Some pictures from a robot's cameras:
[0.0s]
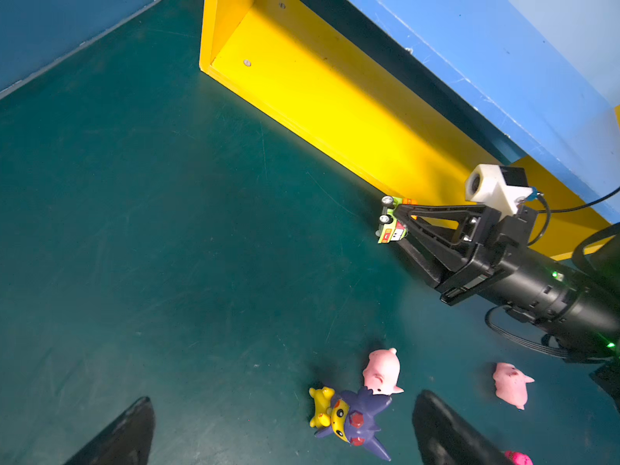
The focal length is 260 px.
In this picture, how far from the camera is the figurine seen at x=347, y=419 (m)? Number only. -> 0.193
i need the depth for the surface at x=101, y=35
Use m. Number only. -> 0.250
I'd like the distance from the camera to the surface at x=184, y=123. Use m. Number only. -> 0.261
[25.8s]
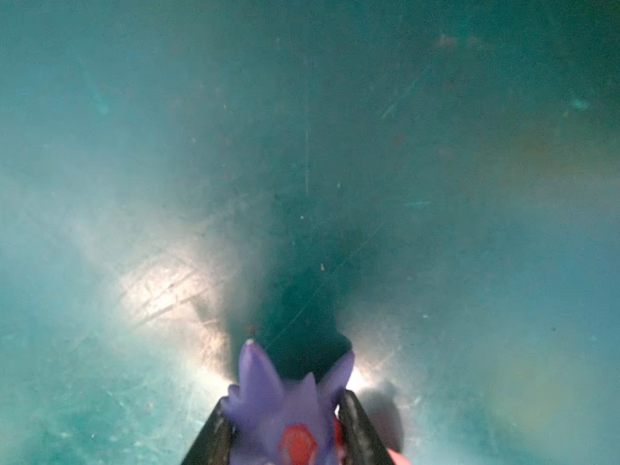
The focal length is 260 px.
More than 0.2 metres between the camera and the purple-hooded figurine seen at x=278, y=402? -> no
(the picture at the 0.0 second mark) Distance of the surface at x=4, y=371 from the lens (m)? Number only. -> 0.143
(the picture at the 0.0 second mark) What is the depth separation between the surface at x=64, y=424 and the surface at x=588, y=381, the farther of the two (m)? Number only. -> 0.297
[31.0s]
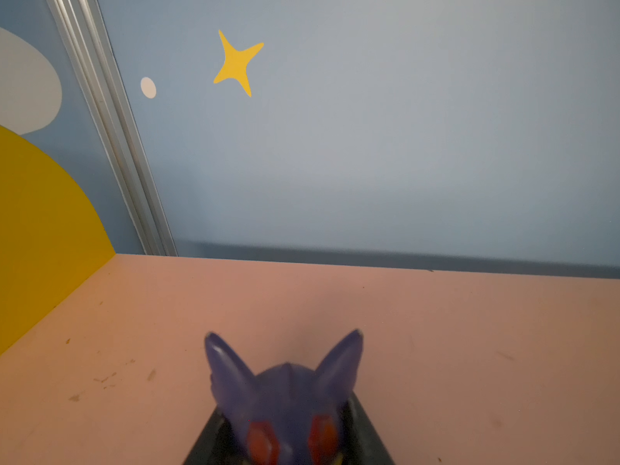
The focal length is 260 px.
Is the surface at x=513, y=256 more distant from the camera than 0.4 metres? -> no
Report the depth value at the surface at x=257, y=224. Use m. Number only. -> 0.357
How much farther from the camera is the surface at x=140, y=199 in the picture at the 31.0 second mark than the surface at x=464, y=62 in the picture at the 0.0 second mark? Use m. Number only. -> 0.107
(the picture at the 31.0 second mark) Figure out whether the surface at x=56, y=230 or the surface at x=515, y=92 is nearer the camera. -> surface at x=56, y=230
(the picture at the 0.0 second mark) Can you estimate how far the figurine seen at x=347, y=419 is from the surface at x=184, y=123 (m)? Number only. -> 0.292
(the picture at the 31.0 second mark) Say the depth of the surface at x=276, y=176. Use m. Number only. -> 0.319
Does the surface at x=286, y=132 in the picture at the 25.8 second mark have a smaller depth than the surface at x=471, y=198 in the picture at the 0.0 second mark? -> yes
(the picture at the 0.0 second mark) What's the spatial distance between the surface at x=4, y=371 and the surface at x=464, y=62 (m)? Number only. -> 0.405
